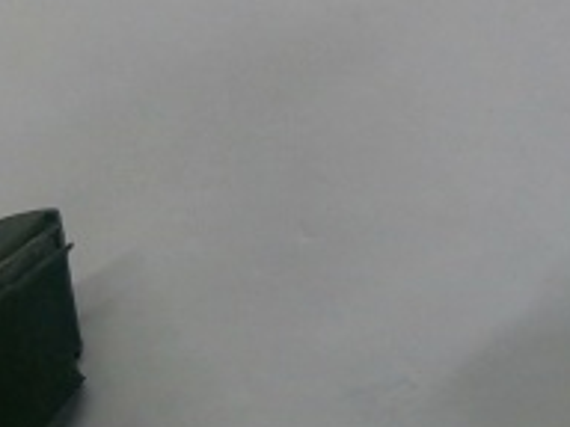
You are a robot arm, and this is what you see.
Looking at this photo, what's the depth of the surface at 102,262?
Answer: Maybe 13.7 cm.
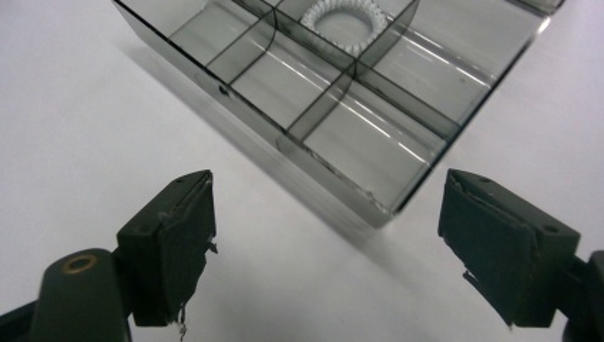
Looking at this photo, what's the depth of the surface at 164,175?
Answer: Maybe 17.2 cm.
